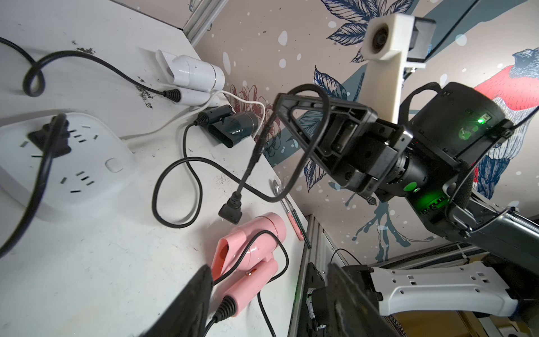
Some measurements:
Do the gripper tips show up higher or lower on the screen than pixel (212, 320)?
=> Higher.
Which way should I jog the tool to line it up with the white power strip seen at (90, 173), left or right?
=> Left.
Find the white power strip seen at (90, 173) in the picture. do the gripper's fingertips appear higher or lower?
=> Lower.
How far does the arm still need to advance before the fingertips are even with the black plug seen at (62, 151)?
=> 11.0 cm.
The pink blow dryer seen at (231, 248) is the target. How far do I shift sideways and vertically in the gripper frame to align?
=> Left 5.2 cm and down 12.9 cm.
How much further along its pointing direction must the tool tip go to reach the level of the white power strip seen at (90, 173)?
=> 11.2 cm.
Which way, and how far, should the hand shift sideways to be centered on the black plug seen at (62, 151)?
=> Left 20.4 cm.
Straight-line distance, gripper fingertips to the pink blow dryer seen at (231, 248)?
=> 18.6 cm.
